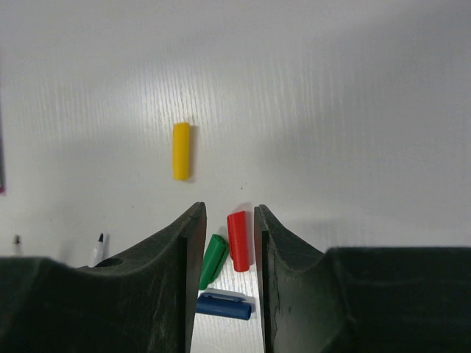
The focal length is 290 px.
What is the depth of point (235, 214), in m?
0.20
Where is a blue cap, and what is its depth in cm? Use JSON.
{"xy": [223, 306], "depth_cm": 20.3}
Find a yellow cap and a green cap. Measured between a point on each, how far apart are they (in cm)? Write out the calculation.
Yellow cap: pixel (181, 151), depth ≈ 20.8 cm
Green cap: pixel (214, 260), depth ≈ 20.3 cm
Offset in the image plane ≈ 8.1 cm
Depth offset = 20.8 - 20.3 = 0.5 cm
Straight-line distance = sqrt(offset in the image plane^2 + depth offset^2) = sqrt(8.1^2 + 0.5^2) = 8.1 cm
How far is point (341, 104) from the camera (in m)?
0.18
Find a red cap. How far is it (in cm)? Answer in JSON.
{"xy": [237, 240], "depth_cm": 19.7}
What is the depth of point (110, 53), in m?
0.23
